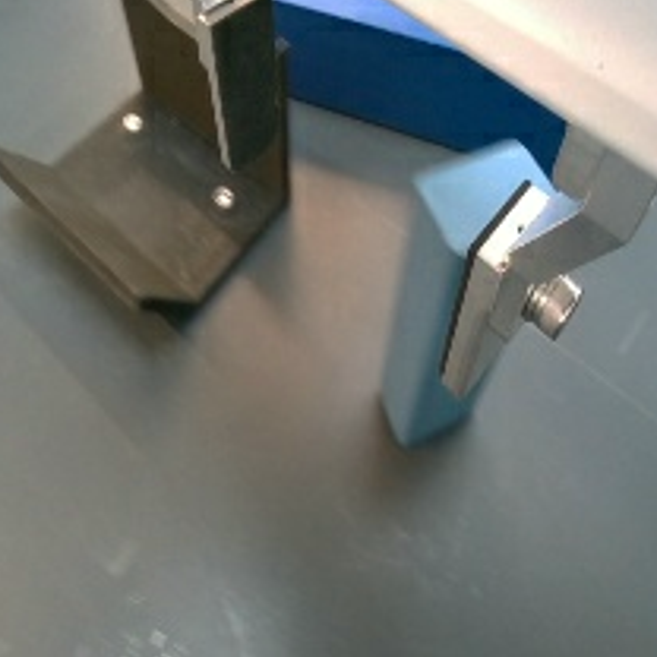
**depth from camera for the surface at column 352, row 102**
approx. 12 inches

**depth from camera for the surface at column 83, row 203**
approx. 10 inches

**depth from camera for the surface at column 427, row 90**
approx. 11 inches

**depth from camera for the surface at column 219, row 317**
approx. 10 inches

